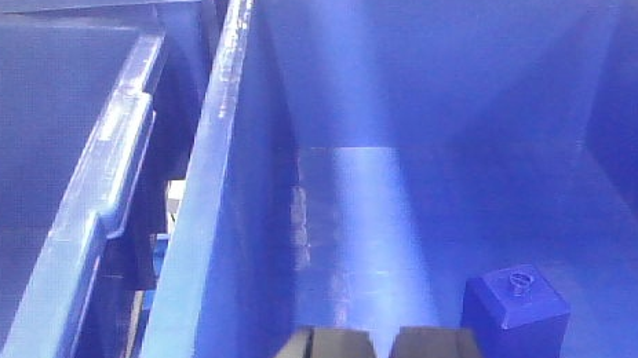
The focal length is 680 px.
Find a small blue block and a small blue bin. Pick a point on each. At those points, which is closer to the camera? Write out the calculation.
Small blue block: at (517, 316), depth: about 37.4 cm
Small blue bin: at (415, 132), depth: about 66.8 cm
Compare the depths: 37.4 < 66.8
Closer to the camera: small blue block
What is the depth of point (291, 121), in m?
0.650
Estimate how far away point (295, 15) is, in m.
0.594
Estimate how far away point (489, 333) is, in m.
0.385
